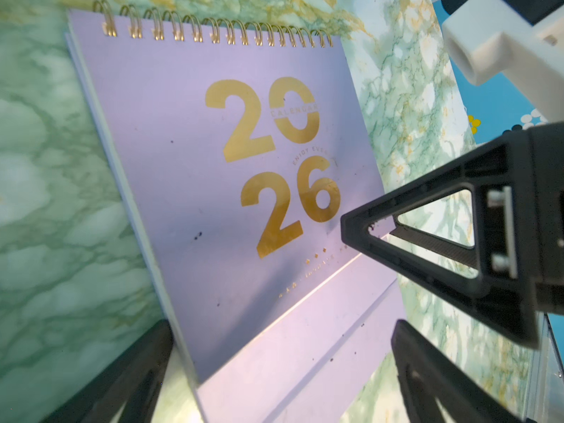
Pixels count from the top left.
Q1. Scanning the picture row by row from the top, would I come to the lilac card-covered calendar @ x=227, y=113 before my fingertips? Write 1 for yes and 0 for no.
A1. 1.

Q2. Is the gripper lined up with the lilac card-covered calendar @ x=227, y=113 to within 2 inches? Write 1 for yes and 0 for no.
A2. 0

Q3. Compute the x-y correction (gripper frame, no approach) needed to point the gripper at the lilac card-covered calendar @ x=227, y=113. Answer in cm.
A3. Go 2.3 centimeters to the left and 7.1 centimeters up.

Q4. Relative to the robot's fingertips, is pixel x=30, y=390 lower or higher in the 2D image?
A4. Pixel x=30, y=390 is lower in the 2D image.

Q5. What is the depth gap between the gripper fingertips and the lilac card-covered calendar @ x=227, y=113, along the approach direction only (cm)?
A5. 5.3 centimeters or so.

